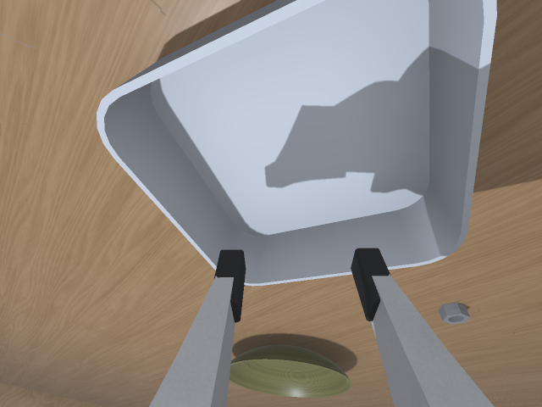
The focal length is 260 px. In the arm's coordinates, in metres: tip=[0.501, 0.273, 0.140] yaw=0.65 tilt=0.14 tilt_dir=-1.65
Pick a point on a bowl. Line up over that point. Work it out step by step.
Bowl: at (289, 372)
Going straight down, the gripper lands at: (300, 186)
Error right in the image ≈ 0.002 m
Error up in the image ≈ -0.366 m
Image right, in the arm's axes = (cos(yaw), sin(yaw)) = (cos(0.65), sin(0.65)) = (0.796, 0.605)
Image up, in the arm's axes = (-sin(yaw), cos(yaw)) = (-0.605, 0.796)
Move = error right × image right + error up × image up = 0.002 × (0.796, 0.605) + (-0.366) × (-0.605, 0.796) = (0.223, -0.290) m
Goal = tip + move = (0.501, 0.273) + (0.223, -0.290) = (0.724, -0.017) m
Distance to move = √(0.223² + (-0.290)²) = 0.366 m
Lined up already (within 0.02 m)? 0.366 ≥ 0.02, so no
